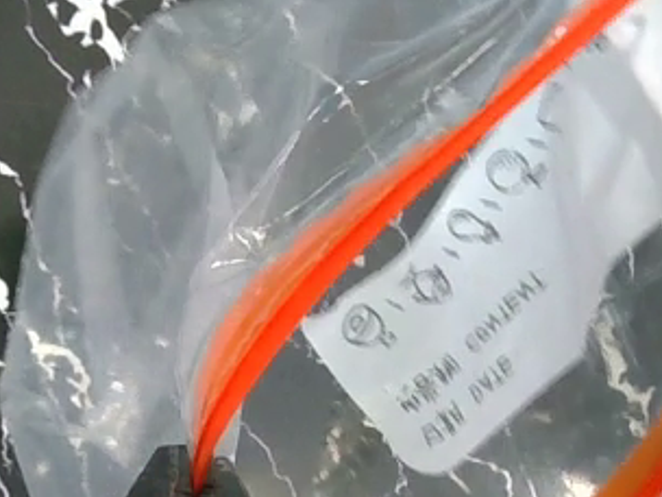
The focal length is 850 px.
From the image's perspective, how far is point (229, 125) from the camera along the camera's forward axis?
308 millimetres

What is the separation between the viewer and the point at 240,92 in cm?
31.2

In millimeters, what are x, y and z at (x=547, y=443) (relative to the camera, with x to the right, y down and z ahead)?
(71, 65, 286)

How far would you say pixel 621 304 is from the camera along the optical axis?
0.946ft

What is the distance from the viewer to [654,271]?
289mm

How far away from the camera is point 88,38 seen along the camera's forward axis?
355 mm

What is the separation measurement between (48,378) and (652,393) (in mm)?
223

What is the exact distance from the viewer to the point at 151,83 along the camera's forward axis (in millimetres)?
333

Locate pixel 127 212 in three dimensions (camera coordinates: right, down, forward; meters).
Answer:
(-0.078, -0.014, 0.323)

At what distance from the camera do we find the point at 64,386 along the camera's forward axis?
1.077ft

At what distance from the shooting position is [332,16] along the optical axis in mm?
313

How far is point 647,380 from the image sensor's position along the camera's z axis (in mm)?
288

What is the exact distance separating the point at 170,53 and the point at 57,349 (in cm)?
12.5

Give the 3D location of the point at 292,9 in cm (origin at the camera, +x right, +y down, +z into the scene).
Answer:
(-1.5, -8.5, 32.0)
